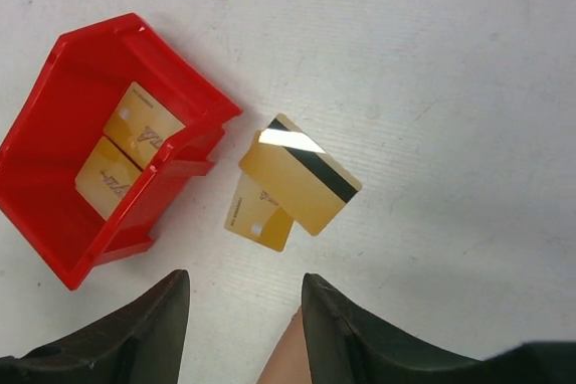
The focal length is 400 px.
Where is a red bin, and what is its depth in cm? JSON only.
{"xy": [94, 60], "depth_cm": 29.8}
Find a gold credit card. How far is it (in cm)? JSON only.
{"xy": [255, 216], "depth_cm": 32.2}
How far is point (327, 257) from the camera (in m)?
0.307
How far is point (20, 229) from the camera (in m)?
0.304
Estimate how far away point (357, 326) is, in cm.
9.1
